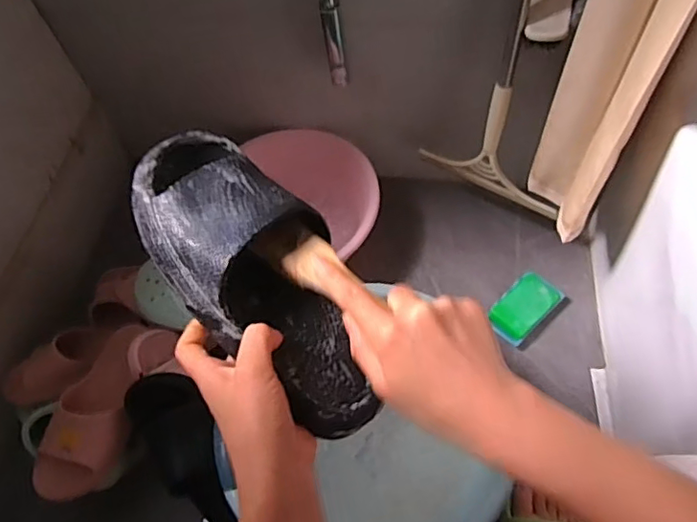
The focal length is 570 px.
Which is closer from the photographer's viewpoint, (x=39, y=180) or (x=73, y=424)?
(x=73, y=424)

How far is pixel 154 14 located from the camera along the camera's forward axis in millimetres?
920

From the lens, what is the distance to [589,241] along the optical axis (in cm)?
97.2

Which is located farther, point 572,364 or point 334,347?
point 572,364

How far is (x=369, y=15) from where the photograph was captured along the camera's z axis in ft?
2.595

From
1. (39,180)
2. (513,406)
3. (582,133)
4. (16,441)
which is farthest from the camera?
(39,180)

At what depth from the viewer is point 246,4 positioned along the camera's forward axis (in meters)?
0.856

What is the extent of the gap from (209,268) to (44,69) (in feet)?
2.388

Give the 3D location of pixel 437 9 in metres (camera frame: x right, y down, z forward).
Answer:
(0.121, -0.346, 0.776)

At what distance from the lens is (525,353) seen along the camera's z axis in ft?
2.959

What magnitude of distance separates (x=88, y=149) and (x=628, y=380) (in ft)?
3.171

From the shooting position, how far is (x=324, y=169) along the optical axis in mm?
959

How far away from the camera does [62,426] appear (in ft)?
2.464

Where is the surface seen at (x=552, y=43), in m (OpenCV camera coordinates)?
(0.249, -0.266, 0.691)

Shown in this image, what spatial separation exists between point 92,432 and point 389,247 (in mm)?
550

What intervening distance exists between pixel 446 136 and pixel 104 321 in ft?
2.074

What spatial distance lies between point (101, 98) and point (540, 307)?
0.848 m

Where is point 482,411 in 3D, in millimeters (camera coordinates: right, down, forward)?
(79, 89, 335)

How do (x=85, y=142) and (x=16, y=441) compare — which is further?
(x=85, y=142)

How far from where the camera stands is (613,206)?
850 mm

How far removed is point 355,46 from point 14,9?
508mm

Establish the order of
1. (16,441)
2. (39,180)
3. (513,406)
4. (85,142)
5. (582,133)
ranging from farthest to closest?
(85,142), (39,180), (16,441), (582,133), (513,406)

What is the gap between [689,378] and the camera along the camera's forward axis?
55.5 cm
